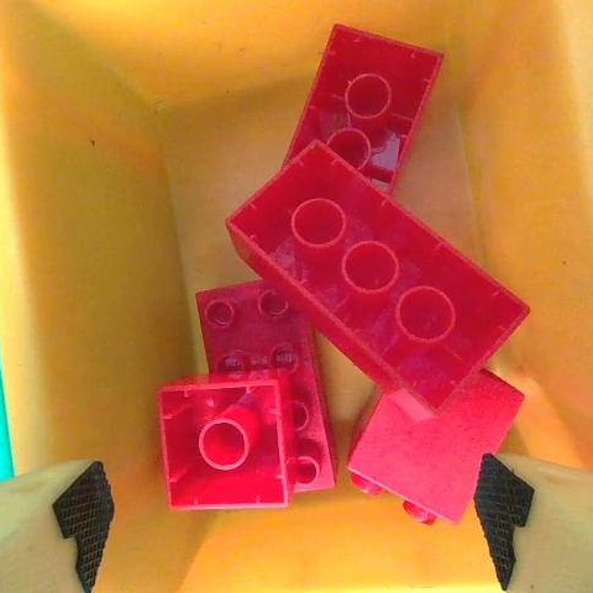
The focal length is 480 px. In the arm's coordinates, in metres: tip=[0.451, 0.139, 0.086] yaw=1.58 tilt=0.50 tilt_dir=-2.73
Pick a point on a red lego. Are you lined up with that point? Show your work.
Red lego: pixel (252, 330)
Going straight down, the gripper lands at: (326, 420)
Error right in the picture ≈ -0.022 m
Error up in the picture ≈ 0.026 m
Picture right, in the arm's axes = (cos(yaw), sin(yaw)) = (cos(1.58), sin(1.58)) = (-0.009, 1.000)
Picture up, in the arm's axes = (-sin(yaw), cos(yaw)) = (-1.000, -0.009)
Move = error right × picture right + error up × picture up = -0.022 × (-0.009, 1.000) + 0.026 × (-1.000, -0.009) = (-0.026, -0.022) m
New position = tip + move = (0.451, 0.139) + (-0.026, -0.022) = (0.425, 0.117) m
Distance to move = √((-0.026)² + (-0.022)²) = 0.034 m
Lined up (within 0.02 m)? 0.034 ≥ 0.02, so no
